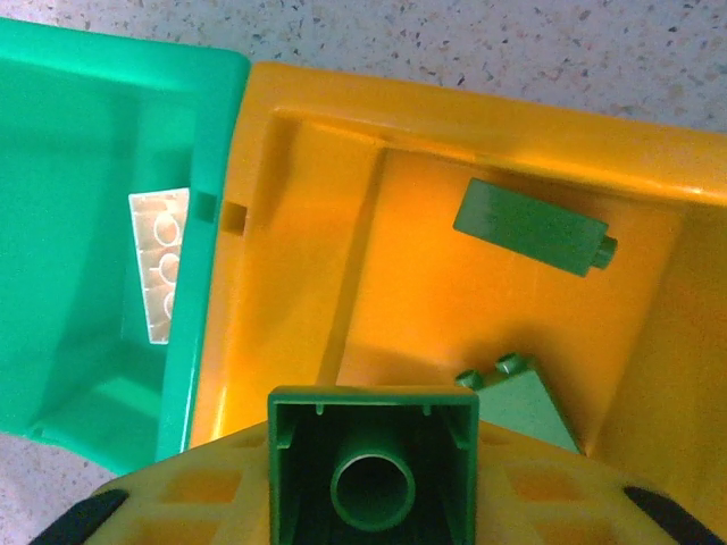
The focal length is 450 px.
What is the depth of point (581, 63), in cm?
14.0
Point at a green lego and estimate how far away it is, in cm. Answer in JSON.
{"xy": [549, 233], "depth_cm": 11.9}
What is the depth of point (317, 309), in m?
0.145
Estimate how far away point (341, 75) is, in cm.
8.8
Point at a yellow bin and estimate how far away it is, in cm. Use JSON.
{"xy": [347, 283], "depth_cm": 16.3}
